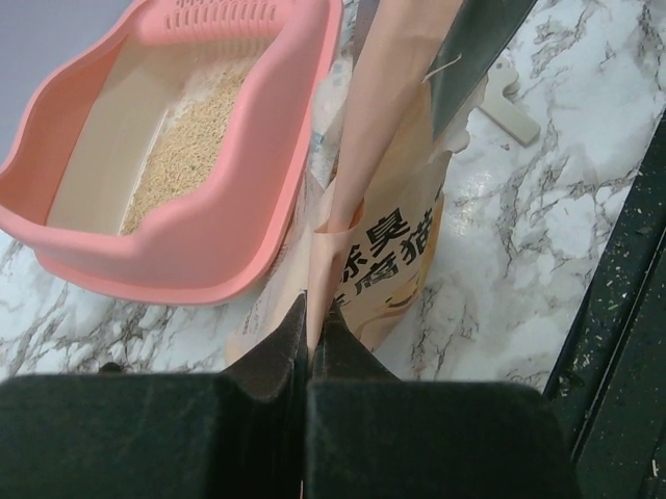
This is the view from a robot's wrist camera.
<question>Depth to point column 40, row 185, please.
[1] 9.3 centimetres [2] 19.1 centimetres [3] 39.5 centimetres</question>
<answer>3</answer>
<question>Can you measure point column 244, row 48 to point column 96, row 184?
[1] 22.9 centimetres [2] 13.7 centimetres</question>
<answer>1</answer>
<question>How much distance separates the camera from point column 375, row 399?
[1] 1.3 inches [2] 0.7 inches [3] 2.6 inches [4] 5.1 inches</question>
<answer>1</answer>
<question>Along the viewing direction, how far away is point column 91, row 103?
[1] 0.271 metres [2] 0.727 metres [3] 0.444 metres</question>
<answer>3</answer>
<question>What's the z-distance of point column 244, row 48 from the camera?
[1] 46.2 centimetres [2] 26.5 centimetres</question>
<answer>1</answer>
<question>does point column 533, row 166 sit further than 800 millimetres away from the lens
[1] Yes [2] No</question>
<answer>2</answer>
